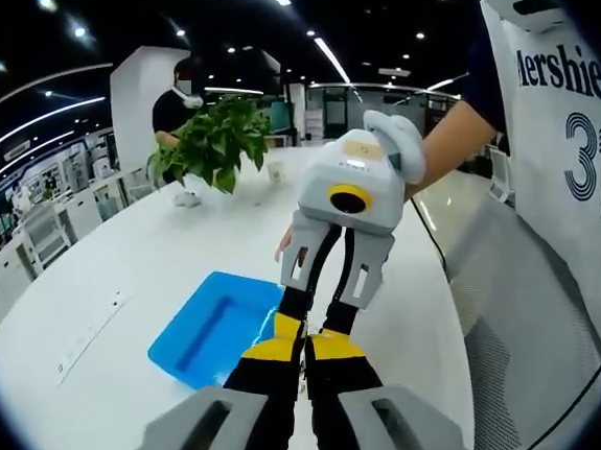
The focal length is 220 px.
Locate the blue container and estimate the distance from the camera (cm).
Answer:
[212, 329], 27.2 cm

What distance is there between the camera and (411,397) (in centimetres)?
4.4

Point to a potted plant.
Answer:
[212,142]

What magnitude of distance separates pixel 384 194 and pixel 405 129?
0.173 feet

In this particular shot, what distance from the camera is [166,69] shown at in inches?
91.02

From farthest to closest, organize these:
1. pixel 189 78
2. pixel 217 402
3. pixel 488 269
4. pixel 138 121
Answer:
pixel 138 121 → pixel 189 78 → pixel 488 269 → pixel 217 402

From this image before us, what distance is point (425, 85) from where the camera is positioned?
4.454 m

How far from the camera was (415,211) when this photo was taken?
57.7 centimetres

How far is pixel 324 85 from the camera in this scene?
5.424 m

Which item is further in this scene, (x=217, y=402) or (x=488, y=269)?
(x=488, y=269)

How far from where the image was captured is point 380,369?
0.683 feet

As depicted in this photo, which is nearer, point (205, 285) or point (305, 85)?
point (205, 285)

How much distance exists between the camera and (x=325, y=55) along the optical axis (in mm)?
3947

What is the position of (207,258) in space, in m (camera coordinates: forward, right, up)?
(0.435, -0.197, -0.069)

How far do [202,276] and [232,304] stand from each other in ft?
0.356

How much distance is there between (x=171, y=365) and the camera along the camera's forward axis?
0.659ft

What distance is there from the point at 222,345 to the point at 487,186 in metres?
5.189

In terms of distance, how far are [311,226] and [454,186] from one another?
421.8cm

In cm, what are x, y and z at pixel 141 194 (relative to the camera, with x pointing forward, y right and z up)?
(207.3, -184.7, 37.9)
